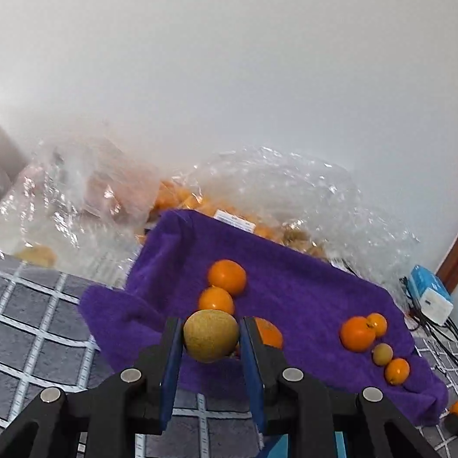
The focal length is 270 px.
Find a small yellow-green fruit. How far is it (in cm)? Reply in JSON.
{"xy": [210, 331], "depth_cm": 11.0}
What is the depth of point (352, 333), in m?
0.25
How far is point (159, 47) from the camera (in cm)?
32.6
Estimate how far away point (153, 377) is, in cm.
7.7
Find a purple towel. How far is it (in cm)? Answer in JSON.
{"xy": [295, 291], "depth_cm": 32.6}
